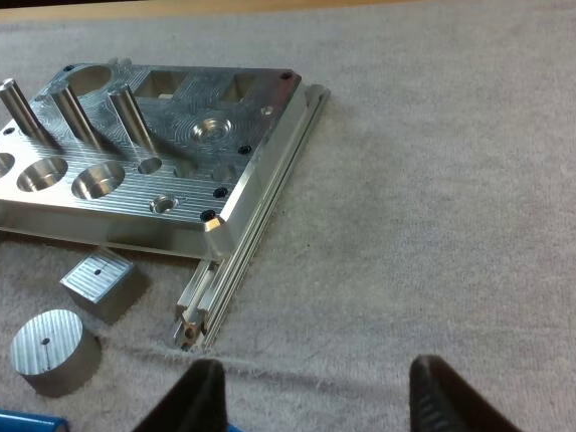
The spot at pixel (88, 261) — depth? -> 44.1 cm
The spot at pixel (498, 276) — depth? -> 40.1 cm
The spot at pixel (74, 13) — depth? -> 82.7 cm
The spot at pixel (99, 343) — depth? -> 42.2 cm
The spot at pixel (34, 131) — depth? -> 52.2 cm
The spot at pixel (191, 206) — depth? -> 41.7 cm
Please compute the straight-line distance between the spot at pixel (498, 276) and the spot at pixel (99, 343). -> 27.2 cm
